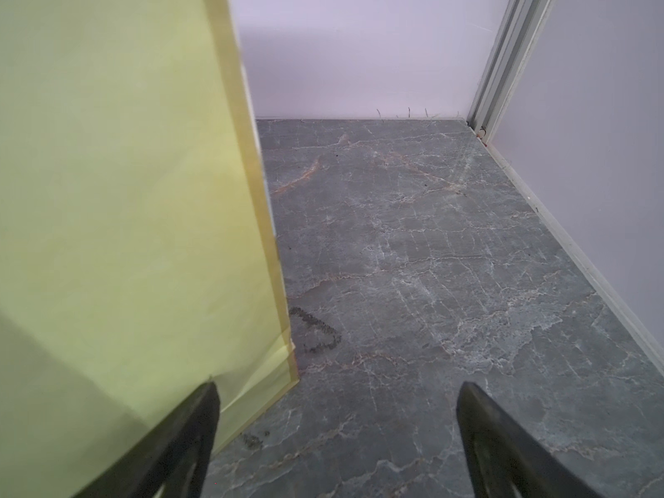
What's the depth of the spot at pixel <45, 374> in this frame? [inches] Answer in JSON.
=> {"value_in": 2.5}
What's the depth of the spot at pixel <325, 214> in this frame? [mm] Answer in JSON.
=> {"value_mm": 268}
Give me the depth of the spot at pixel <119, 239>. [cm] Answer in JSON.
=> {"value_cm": 5.7}
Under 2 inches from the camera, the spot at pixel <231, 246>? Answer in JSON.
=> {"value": false}
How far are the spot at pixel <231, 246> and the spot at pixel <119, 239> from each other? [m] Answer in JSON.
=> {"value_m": 0.025}
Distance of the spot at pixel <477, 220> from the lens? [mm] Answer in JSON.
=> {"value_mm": 268}
